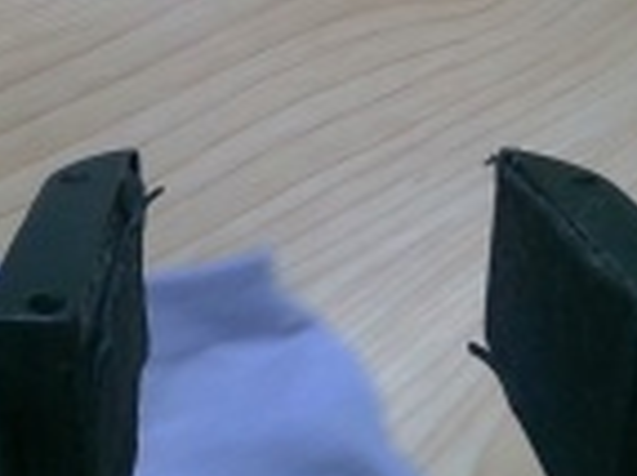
Question: Where along the depth axis is the spot at (447, 291), counting from the camera? Roughly is fine.
Answer: About 205 mm.

Question: Work out whether the spot at (345, 108) or the spot at (260, 331) is the more distant one.
Answer: The spot at (345, 108).

Question: Which one is deeper in the image, the spot at (229, 73) or the spot at (536, 344)?
Answer: The spot at (229, 73).

Question: How distant is the spot at (260, 331) from the spot at (536, 344)? Roughly is fine.
Answer: About 98 mm.

Question: For this photo, is the spot at (60, 15) or the spot at (104, 215) closer to the camera?
Answer: The spot at (104, 215).

Question: Please estimate how far the spot at (447, 291) lies from the spot at (345, 108). Roughly is fine.
Answer: About 50 mm.

